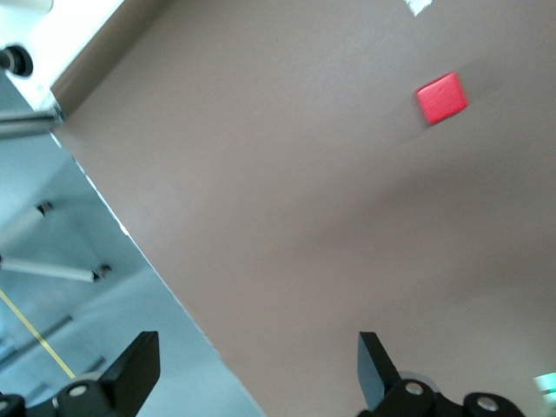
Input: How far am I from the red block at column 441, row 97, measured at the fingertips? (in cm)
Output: Around 41.0 cm, I'd say.
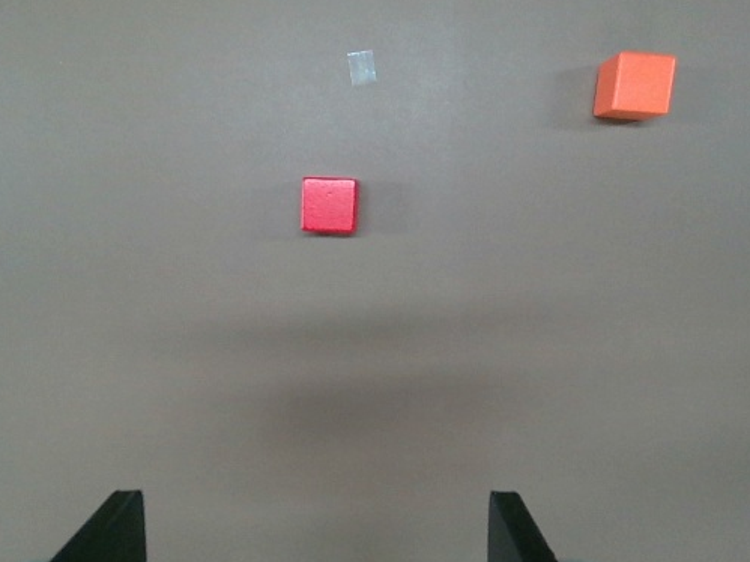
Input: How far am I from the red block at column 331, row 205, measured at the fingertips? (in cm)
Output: Around 38.7 cm, I'd say.
